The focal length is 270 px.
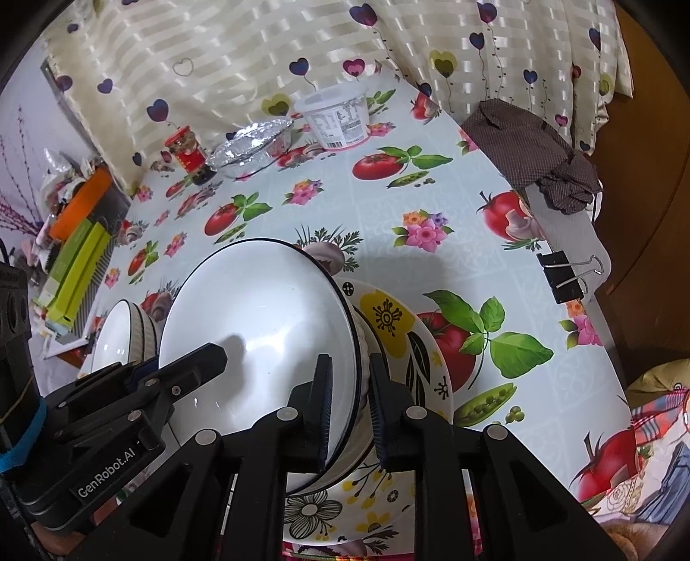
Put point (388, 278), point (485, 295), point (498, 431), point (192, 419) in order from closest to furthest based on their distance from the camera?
point (498, 431)
point (192, 419)
point (485, 295)
point (388, 278)

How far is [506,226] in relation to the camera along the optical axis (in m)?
0.217

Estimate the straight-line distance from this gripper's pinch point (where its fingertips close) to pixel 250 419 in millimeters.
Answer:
74

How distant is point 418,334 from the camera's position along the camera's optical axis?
145 millimetres

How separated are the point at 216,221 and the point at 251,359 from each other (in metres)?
0.304

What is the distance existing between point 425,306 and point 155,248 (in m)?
0.490

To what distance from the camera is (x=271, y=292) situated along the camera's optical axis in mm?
138

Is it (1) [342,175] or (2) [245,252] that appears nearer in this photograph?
(2) [245,252]

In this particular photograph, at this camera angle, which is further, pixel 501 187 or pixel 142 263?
pixel 142 263

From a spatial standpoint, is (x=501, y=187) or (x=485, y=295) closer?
(x=485, y=295)

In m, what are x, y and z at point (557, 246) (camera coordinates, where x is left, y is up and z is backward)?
(-0.432, 0.095, -0.404)

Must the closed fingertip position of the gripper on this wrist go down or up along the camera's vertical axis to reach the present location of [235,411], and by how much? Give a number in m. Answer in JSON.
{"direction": "down", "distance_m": 0.035}

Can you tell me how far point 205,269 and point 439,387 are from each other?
13.8 centimetres

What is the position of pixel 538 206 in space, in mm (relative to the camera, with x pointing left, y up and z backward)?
(-421, 188, -438)

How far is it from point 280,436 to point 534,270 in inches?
8.95

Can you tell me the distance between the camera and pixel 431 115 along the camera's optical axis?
32.3cm

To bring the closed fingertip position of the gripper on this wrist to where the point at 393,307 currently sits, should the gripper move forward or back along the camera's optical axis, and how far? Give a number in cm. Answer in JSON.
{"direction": "forward", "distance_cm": 2.9}

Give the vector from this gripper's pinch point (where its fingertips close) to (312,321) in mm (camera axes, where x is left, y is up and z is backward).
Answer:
(17, 22, -5)

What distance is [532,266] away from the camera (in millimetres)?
189

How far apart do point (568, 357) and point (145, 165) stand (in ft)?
3.075

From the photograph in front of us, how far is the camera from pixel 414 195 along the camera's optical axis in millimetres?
271

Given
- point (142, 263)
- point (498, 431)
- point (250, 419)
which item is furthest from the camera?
point (142, 263)

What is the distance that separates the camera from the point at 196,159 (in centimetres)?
44.3

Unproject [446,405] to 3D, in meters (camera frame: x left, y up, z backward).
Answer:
(-0.052, -0.057, -0.119)

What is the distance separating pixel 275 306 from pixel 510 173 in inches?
21.73

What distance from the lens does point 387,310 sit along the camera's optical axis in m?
0.162

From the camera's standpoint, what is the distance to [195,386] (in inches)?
4.51
